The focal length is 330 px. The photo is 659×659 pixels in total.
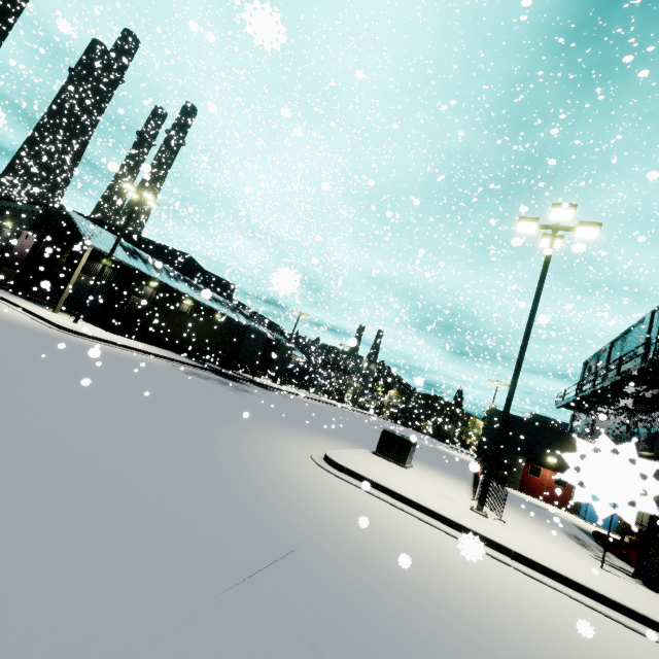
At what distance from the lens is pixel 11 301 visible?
19969 mm

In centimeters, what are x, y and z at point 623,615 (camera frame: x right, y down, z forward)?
(573, 557, 642)

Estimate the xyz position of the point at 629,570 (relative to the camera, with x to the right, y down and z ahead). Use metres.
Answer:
(9.72, 7.82, 10.67)

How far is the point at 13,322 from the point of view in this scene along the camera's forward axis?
14203 millimetres

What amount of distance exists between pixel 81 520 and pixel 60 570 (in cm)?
78

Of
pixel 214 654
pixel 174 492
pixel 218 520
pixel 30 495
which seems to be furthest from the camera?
pixel 174 492

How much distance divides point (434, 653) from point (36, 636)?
3493 millimetres

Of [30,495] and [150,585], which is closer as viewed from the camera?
[150,585]

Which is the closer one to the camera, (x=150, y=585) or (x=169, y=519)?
(x=150, y=585)

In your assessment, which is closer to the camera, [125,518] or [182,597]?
[182,597]

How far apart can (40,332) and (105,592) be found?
16.2 metres

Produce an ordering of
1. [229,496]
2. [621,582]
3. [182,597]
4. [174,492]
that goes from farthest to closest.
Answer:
[621,582], [229,496], [174,492], [182,597]

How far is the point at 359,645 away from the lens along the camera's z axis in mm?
3105

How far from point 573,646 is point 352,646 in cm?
391

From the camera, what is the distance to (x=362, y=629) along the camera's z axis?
333cm

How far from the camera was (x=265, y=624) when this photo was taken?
292cm

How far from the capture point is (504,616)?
4754 millimetres

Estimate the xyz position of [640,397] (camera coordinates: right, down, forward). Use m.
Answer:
(17.96, 3.95, 19.00)

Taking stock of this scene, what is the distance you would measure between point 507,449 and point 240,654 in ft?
87.1

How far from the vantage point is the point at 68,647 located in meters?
2.13

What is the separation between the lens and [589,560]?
392 inches

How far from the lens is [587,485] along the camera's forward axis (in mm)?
763

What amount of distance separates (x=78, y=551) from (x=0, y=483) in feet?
4.48
